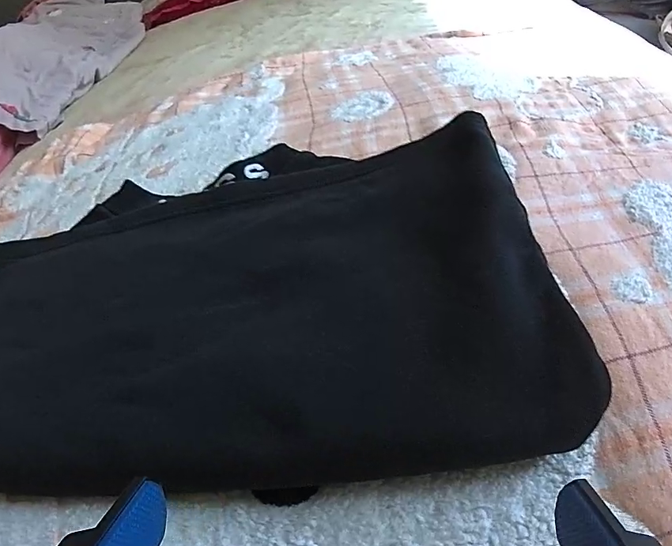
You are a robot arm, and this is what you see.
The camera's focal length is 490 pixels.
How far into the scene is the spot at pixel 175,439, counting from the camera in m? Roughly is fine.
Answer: around 0.19 m
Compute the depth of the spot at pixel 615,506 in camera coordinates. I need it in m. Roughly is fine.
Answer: around 0.14 m
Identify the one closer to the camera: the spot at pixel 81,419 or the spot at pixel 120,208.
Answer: the spot at pixel 81,419
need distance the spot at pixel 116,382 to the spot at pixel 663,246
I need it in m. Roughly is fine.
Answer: around 0.30 m
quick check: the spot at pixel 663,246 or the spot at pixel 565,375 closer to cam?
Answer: the spot at pixel 565,375
